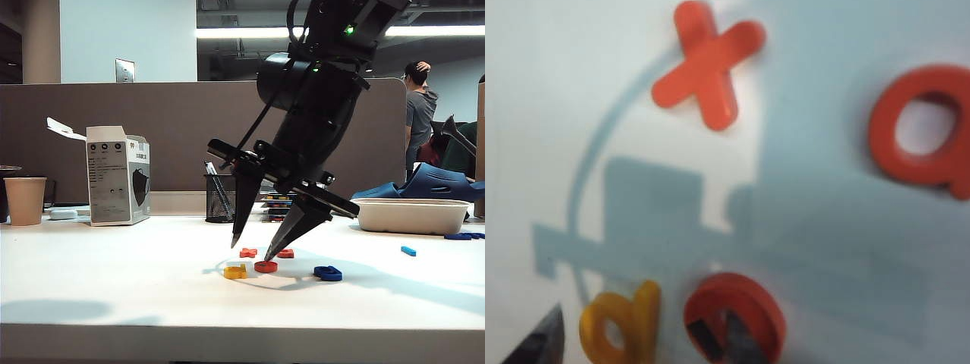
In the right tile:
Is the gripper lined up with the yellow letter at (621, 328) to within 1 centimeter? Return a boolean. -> false
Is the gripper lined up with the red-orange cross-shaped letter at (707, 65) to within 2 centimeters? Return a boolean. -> false
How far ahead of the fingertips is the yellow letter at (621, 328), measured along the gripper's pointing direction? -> That'd be 1.6 centimeters.
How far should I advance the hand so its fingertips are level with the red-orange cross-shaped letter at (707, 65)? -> Still 2.5 centimeters.
